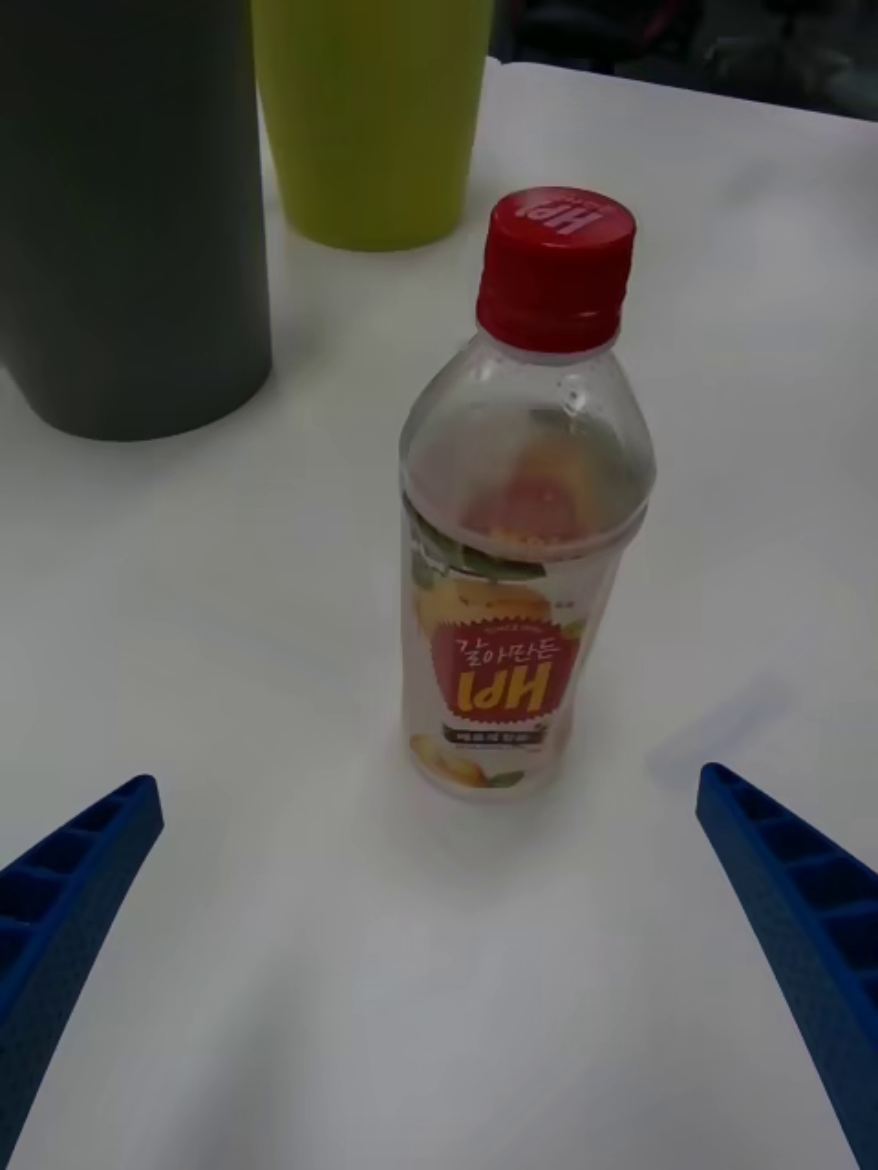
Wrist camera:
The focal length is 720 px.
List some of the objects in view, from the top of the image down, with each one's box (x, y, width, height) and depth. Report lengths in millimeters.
1. yellow-green cup: [252, 0, 240, 250]; 495 mm
2. dark gray cup: [0, 0, 271, 441]; 357 mm
3. plastic bottle: [401, 188, 254, 613]; 164 mm

